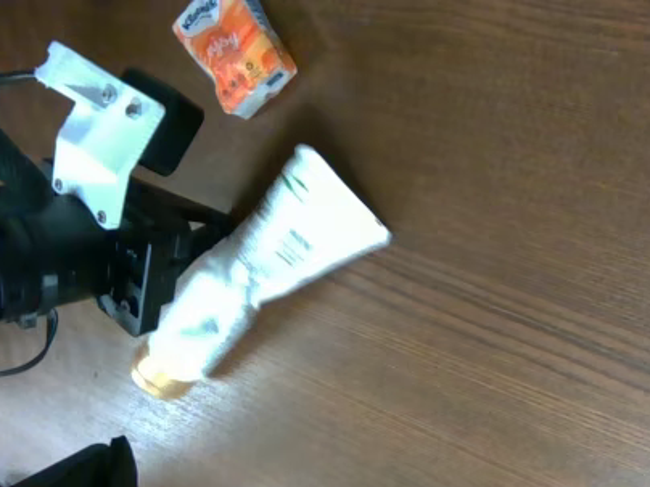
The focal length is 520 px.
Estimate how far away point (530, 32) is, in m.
0.279
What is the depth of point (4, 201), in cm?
24.4
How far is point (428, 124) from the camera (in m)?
0.307
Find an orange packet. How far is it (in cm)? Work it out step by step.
Location: (230, 40)
Edge pixels: (205, 69), (270, 27)
Span in the image = √((270 − 205)² + (69 − 27)²) = 77 px
Physical span ≈ 4.8 cm
Distance from the camera = focal length × physical span ÷ span in the image = 520 × 4.8 ÷ 77 = 32.4 cm
